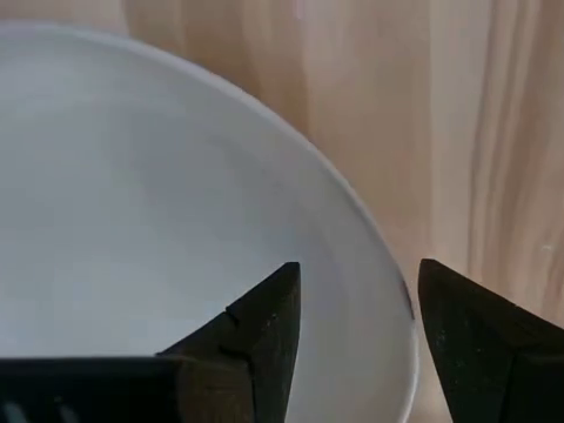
From the camera's point of view, is the point at (463,29) more than 19 cm away?
[1] Yes
[2] No
=> [2] No
Depth of the point at (261,323) from the viewer?
[1] 13.4 cm
[2] 6.9 cm
[3] 49.9 cm
[4] 25.8 cm
=> [2] 6.9 cm
If I'm looking through this camera, how far away is the point at (316,59)?
[1] 19.8 cm
[2] 33.7 cm
[3] 57.3 cm
[4] 11.6 cm
=> [4] 11.6 cm
Would the point at (14,28) be more than 29 cm from the camera in this shot?
[1] Yes
[2] No
=> [2] No
What's the straight distance from the point at (463,29) over to the point at (84,210)?
[1] 14.3 cm
[2] 130.4 cm
[3] 62.4 cm
[4] 29.9 cm
=> [1] 14.3 cm
Would you say the point at (336,98) sits under 4.8 cm away from the camera?
[1] Yes
[2] No
=> [2] No
